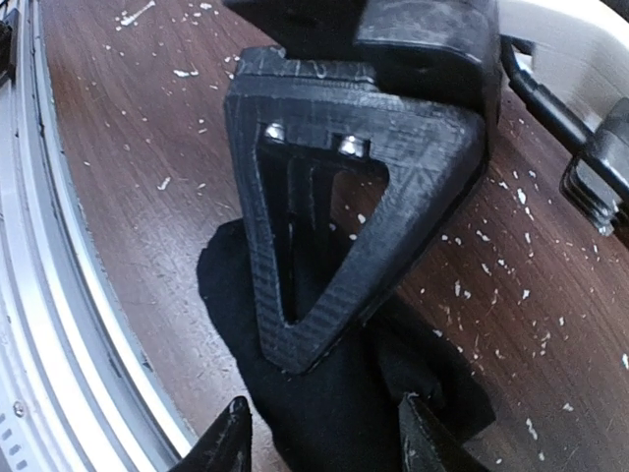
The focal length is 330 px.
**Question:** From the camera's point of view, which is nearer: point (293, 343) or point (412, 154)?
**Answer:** point (412, 154)

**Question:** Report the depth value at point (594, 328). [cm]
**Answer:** roughly 11.7 centimetres

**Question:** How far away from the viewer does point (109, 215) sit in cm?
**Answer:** roughly 15.3 centimetres

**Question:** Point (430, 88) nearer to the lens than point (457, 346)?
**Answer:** yes

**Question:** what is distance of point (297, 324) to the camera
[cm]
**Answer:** roughly 8.8 centimetres

